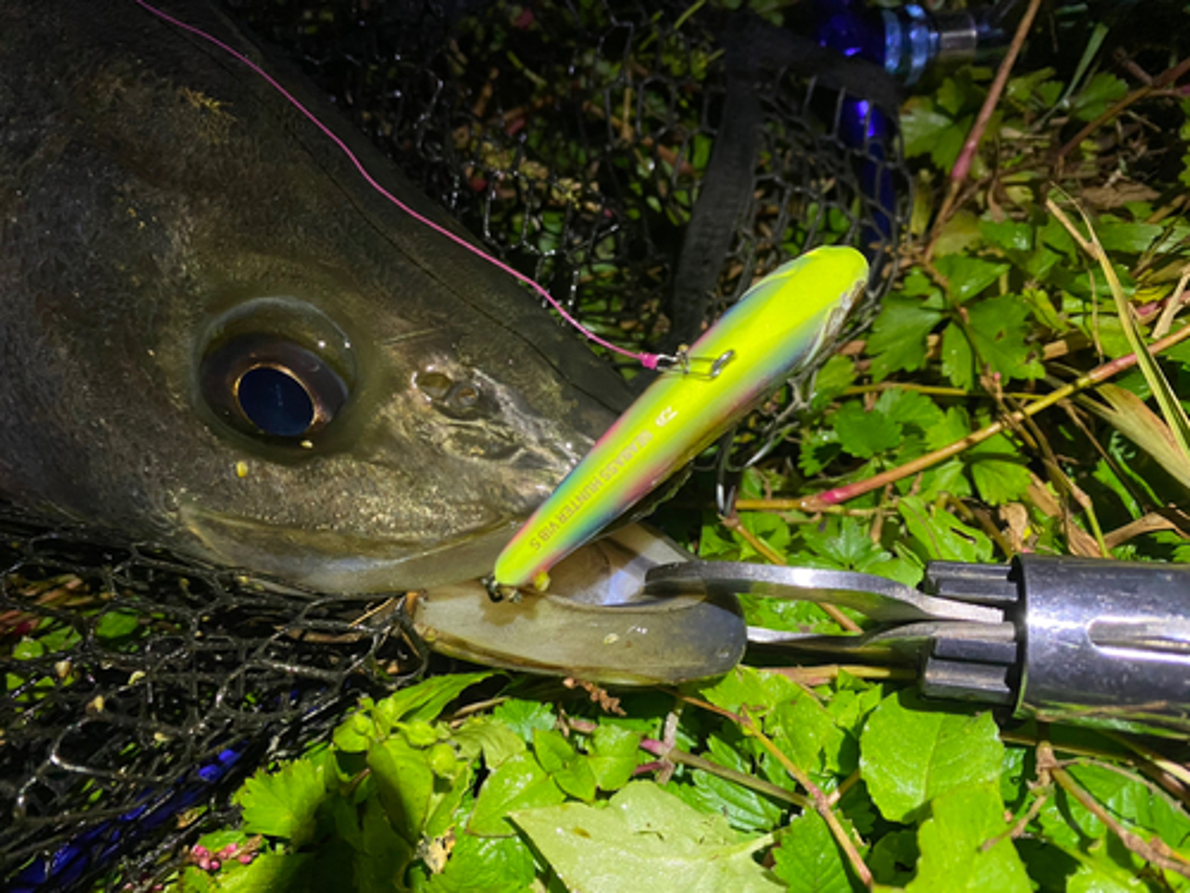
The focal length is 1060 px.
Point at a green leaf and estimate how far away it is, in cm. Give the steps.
Pixel: (924, 753)
Opposite edges: (860, 767), (998, 739)
Span in pixels = √((998 − 860)² + (767 − 739)²) = 141 px
Physical span ≈ 2.9 cm
Depth = focal length × physical span ÷ span in pixels = 1060 × 2.9 ÷ 141 = 21.8 cm
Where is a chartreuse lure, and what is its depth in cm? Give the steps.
Pixel: (691, 406)
Opposite edges: (491, 586), (857, 253)
Span in pixels = √((857 − 491)² + (586 − 253)²) = 495 px
Physical span ≈ 9.1 cm
Depth = focal length × physical span ÷ span in pixels = 1060 × 9.1 ÷ 495 = 19.5 cm
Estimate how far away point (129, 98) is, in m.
0.244
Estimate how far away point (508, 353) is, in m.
0.223
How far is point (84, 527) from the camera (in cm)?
24.5
